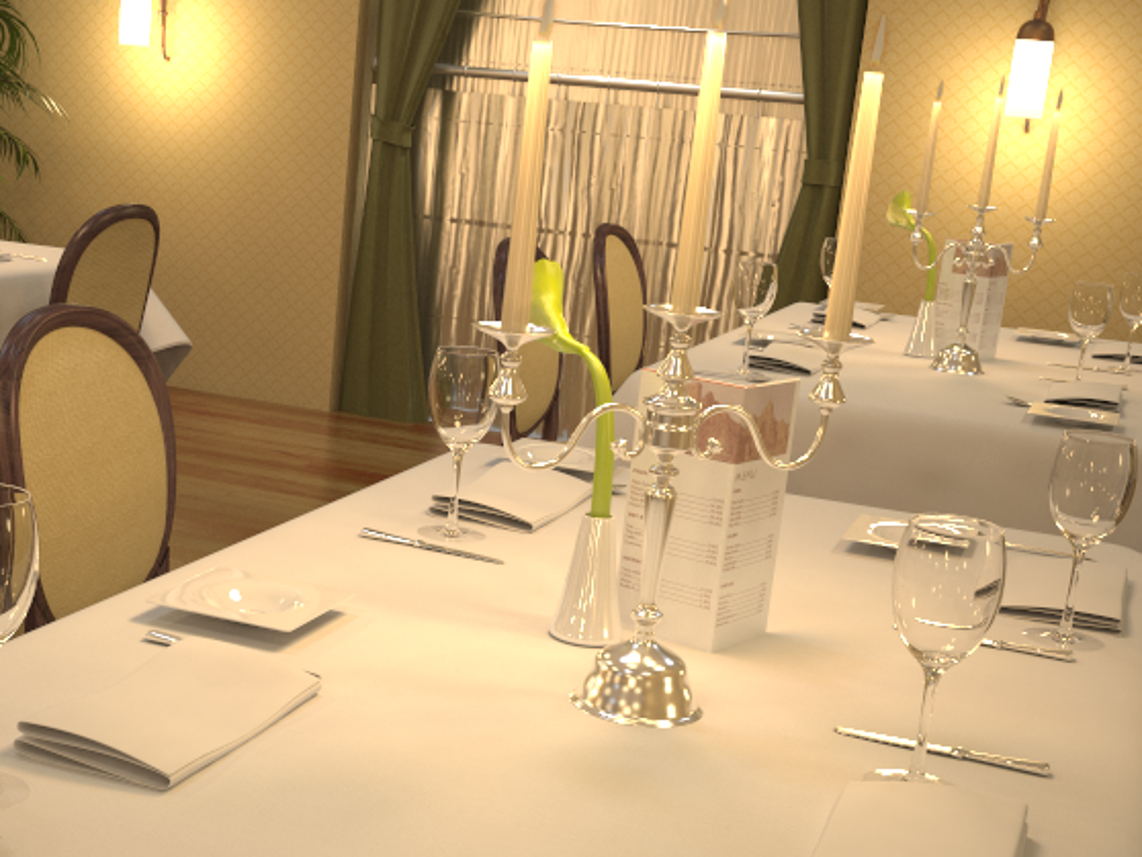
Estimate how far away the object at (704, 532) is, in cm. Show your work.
Opposite edges: (734, 378), (682, 646)
Physical size: about 27.8 cm
Size in the image = sqrt((734 - 682)^2 + (646 - 378)^2) = 273 px
Focal length: about 1810 px
Distance from the camera = focal length * physical size / size in the image = 1810 * 27.8 / 273 = 184.3 cm
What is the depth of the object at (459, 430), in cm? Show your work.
Opposite edges: (465, 346), (454, 542)
Physical size: about 23.9 cm
Size in the image = sqrt((465 - 454)^2 + (542 - 346)^2) = 196 px
Distance from the camera = focal length * physical size / size in the image = 1810 * 23.9 / 196 = 220.7 cm
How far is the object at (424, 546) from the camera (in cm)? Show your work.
Opposite edges: (361, 531), (503, 563)
Physical size: about 17.3 cm
Size in the image = sqrt((503 - 361)^2 + (563 - 531)^2) = 146 px
Distance from the camera = focal length * physical size / size in the image = 1810 * 17.3 / 146 = 214.5 cm
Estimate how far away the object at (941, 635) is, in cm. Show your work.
Opposite edges: (937, 514), (937, 780)
Physical size: about 21.8 cm
Size in the image = 780 - 514 = 266 px
Distance from the camera = focal length * physical size / size in the image = 1810 * 21.8 / 266 = 148.3 cm
